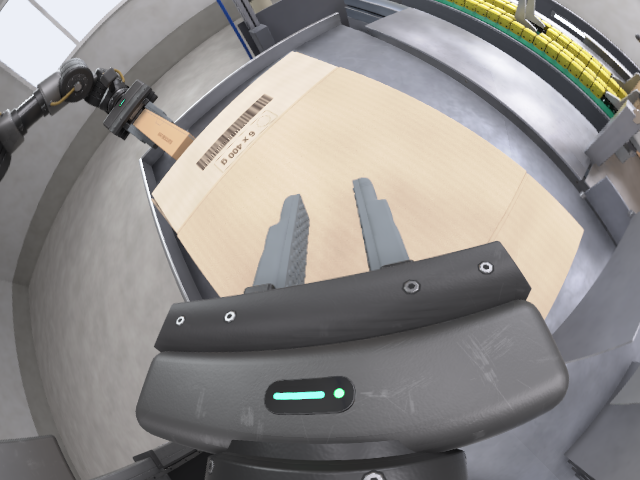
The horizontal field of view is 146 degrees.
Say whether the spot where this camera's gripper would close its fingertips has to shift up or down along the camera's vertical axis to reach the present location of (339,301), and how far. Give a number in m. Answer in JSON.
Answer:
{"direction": "down", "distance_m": 0.039}

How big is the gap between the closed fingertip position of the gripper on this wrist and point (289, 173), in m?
0.08

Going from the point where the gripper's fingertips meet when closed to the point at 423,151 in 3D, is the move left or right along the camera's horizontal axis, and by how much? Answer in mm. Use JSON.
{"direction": "right", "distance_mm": 81}

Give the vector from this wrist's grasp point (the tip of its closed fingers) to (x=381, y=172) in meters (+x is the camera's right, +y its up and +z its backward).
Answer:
(0.044, 0.031, -0.045)

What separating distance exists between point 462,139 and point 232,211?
0.22 meters

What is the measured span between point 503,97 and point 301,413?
0.54 m

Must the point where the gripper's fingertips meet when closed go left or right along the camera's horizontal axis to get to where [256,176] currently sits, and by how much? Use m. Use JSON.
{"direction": "left", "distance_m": 0.065}

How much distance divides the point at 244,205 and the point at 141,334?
77.79 inches

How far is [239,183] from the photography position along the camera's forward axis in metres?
0.23

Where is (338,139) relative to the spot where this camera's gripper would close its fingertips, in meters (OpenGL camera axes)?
(0.011, 0.066, -0.063)

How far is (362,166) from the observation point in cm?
20.1

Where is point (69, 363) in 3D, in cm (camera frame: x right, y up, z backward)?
(-311.7, -153.7, -172.8)

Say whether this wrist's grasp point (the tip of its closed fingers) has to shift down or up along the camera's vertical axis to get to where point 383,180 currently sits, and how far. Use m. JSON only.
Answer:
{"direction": "up", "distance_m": 0.024}

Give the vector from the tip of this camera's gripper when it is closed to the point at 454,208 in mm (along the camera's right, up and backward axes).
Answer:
(97, 0, -23)

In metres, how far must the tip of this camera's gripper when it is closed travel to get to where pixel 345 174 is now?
0.06

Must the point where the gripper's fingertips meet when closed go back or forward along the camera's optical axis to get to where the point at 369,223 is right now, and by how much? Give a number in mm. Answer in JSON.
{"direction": "back", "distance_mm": 46}

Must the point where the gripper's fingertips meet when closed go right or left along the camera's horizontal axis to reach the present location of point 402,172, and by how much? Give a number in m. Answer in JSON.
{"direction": "right", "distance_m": 0.061}

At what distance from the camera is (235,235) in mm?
213

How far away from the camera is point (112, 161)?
2255 mm

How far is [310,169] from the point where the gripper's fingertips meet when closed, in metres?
0.07
